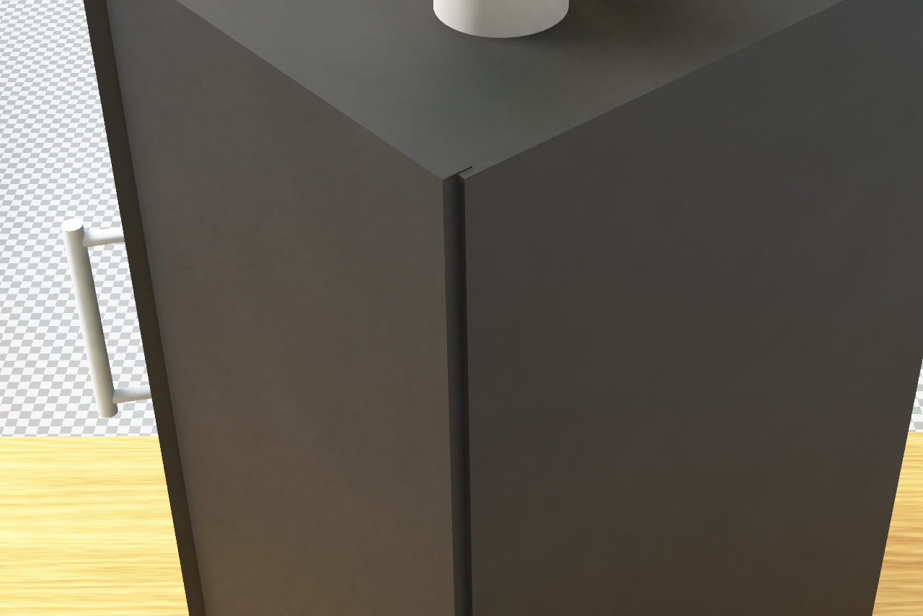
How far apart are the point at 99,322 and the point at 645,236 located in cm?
39.1

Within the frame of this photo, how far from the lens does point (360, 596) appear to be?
71.0 centimetres

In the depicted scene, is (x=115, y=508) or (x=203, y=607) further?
(x=115, y=508)

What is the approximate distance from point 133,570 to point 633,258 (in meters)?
0.612

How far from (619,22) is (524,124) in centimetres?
7.6

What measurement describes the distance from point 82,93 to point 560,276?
256.4 cm

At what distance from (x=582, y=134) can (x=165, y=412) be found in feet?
1.086

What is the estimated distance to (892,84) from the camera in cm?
65.9

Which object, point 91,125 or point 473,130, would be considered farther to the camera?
point 91,125

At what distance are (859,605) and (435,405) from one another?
39.1 centimetres

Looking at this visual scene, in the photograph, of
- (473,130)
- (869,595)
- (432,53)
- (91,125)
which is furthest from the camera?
(91,125)

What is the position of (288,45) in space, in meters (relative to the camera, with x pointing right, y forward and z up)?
(-0.061, 0.589, 0.092)

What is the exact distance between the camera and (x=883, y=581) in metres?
1.094

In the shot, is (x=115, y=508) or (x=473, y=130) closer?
(x=473, y=130)

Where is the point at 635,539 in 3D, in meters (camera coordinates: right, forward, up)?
(0.072, 0.700, -0.096)

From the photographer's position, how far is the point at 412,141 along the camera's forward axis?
0.539 m

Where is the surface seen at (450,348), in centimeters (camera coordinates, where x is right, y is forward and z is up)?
(-0.4, 56.4, -1.4)

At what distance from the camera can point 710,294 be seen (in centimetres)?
64.6

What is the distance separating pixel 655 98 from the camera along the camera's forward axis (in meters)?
0.566

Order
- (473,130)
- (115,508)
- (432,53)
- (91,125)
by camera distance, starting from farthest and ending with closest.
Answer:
(91,125) > (115,508) > (432,53) > (473,130)

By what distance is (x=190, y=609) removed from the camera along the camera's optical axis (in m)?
0.890

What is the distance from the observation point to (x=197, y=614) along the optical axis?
89.3 cm

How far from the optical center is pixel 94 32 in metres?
0.679
